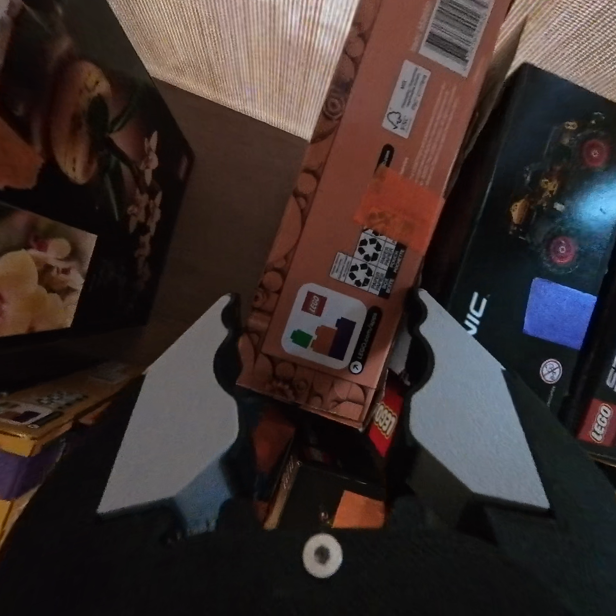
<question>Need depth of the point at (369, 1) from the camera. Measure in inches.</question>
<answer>roughly 5.2 inches</answer>
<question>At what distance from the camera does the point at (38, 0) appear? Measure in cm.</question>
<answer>roughly 14.8 centimetres</answer>
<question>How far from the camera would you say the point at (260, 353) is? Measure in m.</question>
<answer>roughly 0.130 metres</answer>
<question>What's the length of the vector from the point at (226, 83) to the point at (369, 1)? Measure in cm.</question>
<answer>roughly 26.2 centimetres</answer>
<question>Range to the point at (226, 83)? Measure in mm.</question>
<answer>roughly 348 millimetres</answer>
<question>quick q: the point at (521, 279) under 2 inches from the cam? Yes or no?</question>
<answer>no</answer>
